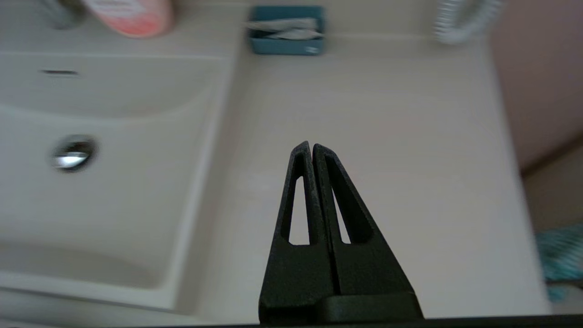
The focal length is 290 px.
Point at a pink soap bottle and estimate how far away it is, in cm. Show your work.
Location: (140, 18)
Opposite edges: (100, 18), (172, 18)
Span in the image = 172 − 100 = 72 px
True span ≈ 10.4 cm
Depth = focal length × true span ÷ span in the image = 290 × 10.4 ÷ 72 = 41.9 cm
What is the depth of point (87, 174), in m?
0.500
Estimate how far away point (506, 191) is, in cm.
36.3
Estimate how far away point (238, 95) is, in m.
0.456
